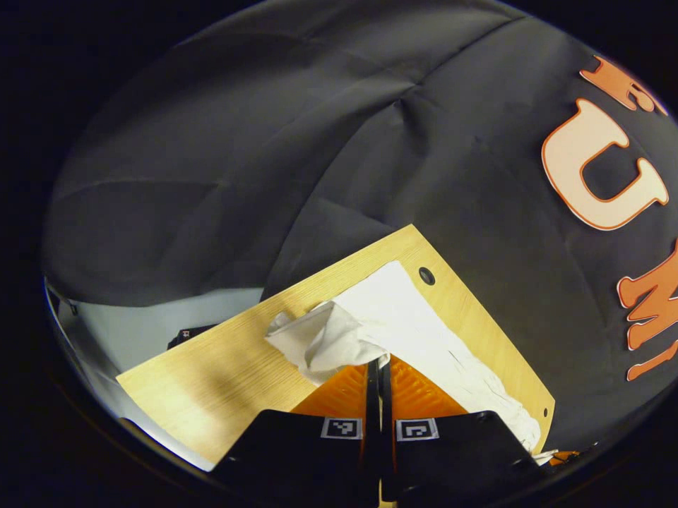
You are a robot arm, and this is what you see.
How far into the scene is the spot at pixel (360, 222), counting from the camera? 0.692 metres
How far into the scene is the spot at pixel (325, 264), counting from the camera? 0.766 metres
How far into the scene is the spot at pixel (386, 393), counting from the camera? 0.087 metres
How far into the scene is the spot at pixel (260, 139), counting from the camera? 0.412 metres
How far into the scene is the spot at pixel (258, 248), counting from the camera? 0.738 metres
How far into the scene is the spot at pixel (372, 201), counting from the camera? 0.657 metres
